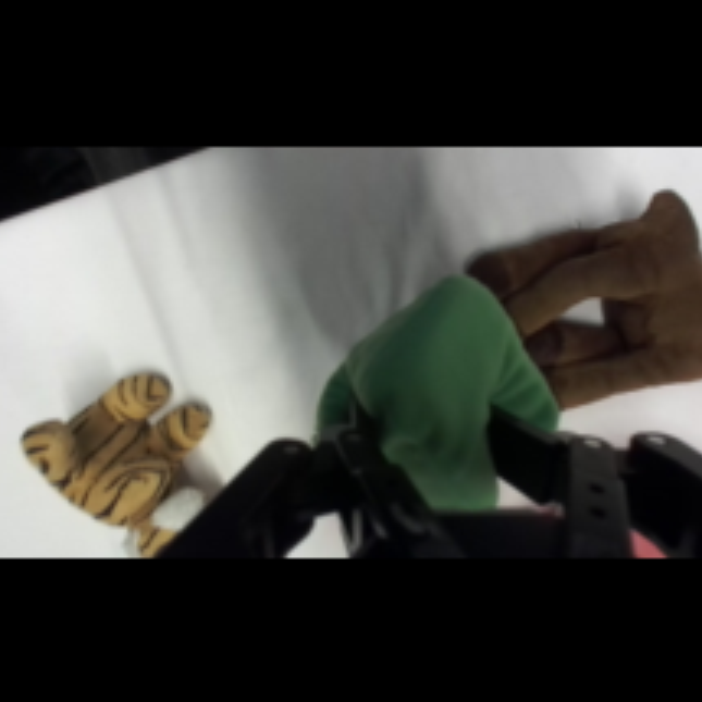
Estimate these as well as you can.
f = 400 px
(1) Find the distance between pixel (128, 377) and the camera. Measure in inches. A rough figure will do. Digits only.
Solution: 11
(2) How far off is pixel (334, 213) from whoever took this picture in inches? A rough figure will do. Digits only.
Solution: 10
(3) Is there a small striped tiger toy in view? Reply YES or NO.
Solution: YES.
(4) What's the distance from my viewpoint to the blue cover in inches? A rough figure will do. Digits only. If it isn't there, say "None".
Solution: None
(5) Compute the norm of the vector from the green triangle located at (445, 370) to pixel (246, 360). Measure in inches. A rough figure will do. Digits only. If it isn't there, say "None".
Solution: 7
